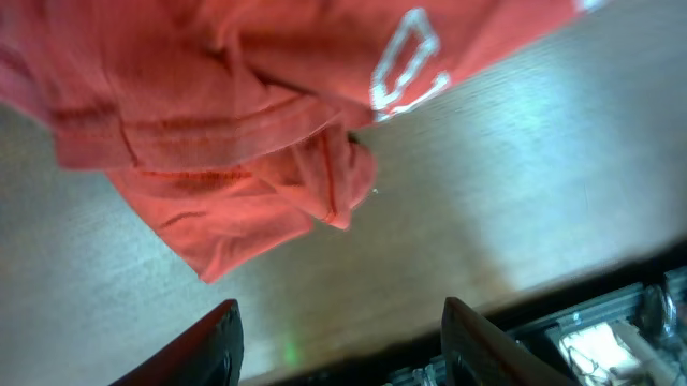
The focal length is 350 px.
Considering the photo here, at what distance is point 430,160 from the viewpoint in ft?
0.660

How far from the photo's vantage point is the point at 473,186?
0.218 metres

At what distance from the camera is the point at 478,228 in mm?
244

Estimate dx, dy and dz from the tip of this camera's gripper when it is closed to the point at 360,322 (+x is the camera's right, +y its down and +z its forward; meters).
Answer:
(0.014, 0.074, 0.197)

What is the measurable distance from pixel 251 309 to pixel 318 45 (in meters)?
0.198

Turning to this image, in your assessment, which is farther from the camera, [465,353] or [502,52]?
[502,52]

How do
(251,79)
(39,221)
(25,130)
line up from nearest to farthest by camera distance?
1. (251,79)
2. (25,130)
3. (39,221)

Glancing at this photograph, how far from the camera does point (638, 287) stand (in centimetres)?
31.6

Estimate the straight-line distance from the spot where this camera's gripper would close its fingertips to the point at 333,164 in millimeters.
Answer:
80

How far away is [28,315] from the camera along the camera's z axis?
22.4 centimetres

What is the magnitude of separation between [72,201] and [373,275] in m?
0.188

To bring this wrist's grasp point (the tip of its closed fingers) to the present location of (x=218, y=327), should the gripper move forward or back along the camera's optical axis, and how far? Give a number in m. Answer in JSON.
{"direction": "back", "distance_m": 0.017}

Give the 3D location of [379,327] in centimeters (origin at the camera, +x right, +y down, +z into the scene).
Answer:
(3.0, 11.6, 30.2)

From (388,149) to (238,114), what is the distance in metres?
0.086

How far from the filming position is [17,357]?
247 millimetres

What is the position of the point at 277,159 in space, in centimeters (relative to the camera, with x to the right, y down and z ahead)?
(-2.9, -1.5, 15.1)

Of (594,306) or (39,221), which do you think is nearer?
(39,221)

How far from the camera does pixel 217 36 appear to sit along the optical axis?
5.02 inches

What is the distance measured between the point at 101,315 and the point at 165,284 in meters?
0.055

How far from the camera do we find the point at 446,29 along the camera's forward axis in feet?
0.459

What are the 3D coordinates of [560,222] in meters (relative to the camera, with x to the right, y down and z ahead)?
(0.159, 0.021, 0.255)

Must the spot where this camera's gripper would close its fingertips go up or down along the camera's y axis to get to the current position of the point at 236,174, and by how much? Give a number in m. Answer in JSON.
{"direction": "up", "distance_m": 0.042}

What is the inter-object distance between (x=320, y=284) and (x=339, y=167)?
0.122 metres

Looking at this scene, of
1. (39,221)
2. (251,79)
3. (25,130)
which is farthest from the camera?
(39,221)

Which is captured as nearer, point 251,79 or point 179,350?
point 179,350

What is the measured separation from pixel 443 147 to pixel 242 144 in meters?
0.113

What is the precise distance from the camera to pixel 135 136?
0.131 metres
